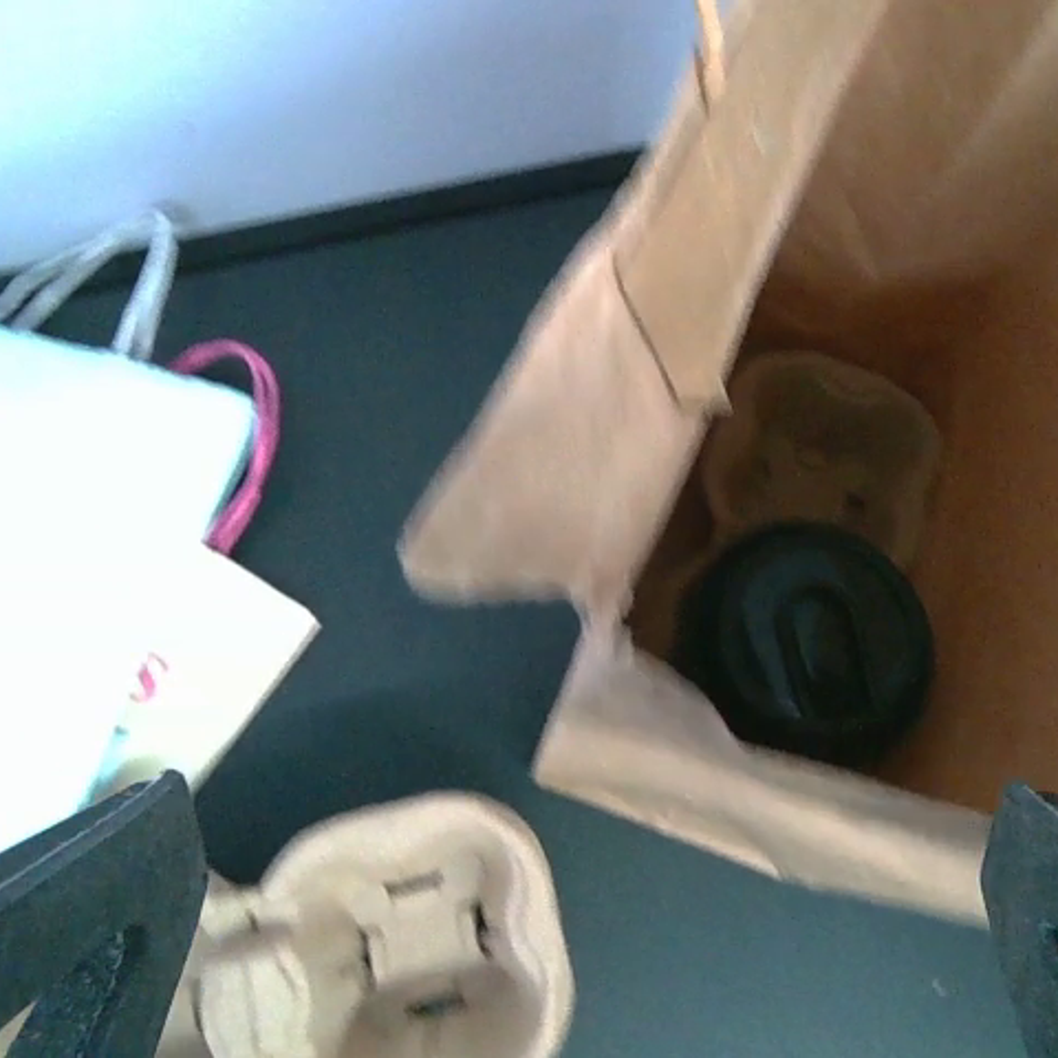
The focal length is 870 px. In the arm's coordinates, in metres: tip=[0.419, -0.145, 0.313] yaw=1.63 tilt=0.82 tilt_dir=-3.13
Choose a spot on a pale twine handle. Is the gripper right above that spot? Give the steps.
Pale twine handle: pixel (708, 34)
Going straight down, the gripper lands at: (560, 865)
Gap right in the picture ≈ 0.015 m
Gap up in the picture ≈ 0.114 m
Picture right, in the arm's axes = (cos(yaw), sin(yaw)) = (cos(1.63), sin(1.63)) = (-0.059, 0.998)
Picture up, in the arm's axes = (-sin(yaw), cos(yaw)) = (-0.998, -0.059)
Move = gap right · picture right + gap up · picture up = 0.015 · (-0.059, 0.998) + 0.114 · (-0.998, -0.059) = (-0.115, 0.008) m
New position = tip + move = (0.419, -0.145) + (-0.115, 0.008) = (0.304, -0.137) m
Distance to move = √((-0.115)² + 0.008²) = 0.115 m
Lined up (within 0.02 m)? 0.115 ≥ 0.02, so no
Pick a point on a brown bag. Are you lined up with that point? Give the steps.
Brown bag: pixel (1017, 208)
Going straight down, the gripper lands at: (560, 865)
Gap right in the picture ≈ 0.155 m
Gap up in the picture ≈ 0.218 m
Picture right, in the arm's axes = (cos(yaw), sin(yaw)) = (cos(1.63), sin(1.63)) = (-0.059, 0.998)
Picture up, in the arm's axes = (-sin(yaw), cos(yaw)) = (-0.998, -0.059)
Move = gap right · picture right + gap up · picture up = 0.155 · (-0.059, 0.998) + 0.218 · (-0.998, -0.059) = (-0.227, 0.142) m
New position = tip + move = (0.419, -0.145) + (-0.227, 0.142) = (0.192, -0.003) m
Distance to move = √((-0.227)² + 0.142²) = 0.268 m
Lined up (within 0.02 m)? 0.268 ≥ 0.02, so no
